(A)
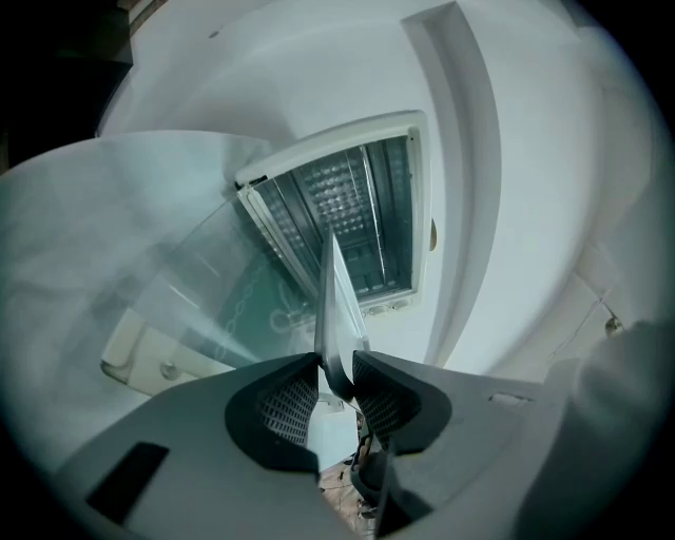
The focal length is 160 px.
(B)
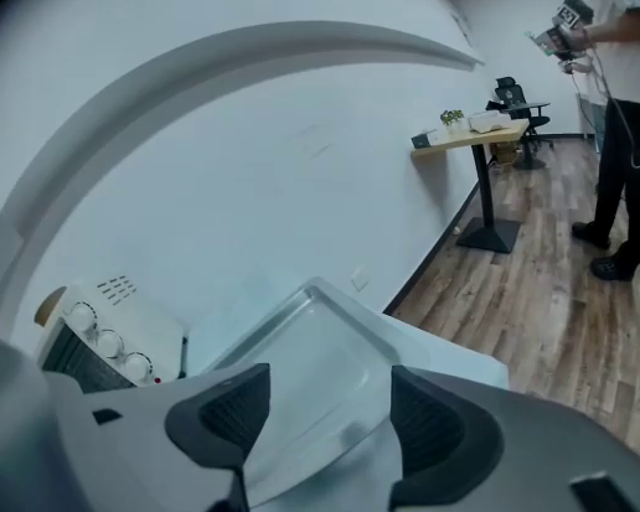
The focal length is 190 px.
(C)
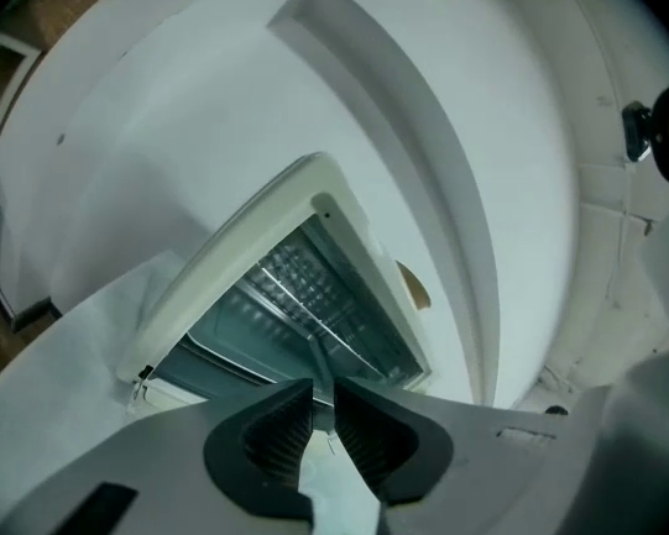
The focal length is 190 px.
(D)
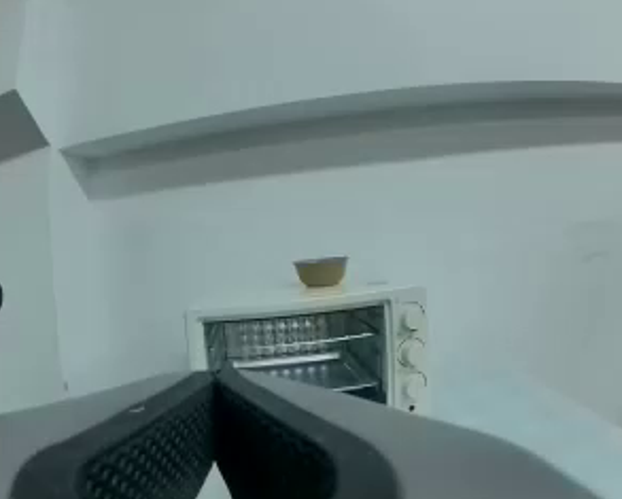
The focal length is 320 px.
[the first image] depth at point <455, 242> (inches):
26.4
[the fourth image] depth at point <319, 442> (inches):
2.8
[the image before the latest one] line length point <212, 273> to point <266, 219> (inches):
1.8
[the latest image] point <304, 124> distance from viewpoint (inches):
36.8
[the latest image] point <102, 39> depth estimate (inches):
32.0
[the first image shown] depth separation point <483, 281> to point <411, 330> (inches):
17.3
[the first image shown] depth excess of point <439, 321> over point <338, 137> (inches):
34.4
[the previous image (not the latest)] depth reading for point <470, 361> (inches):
40.7
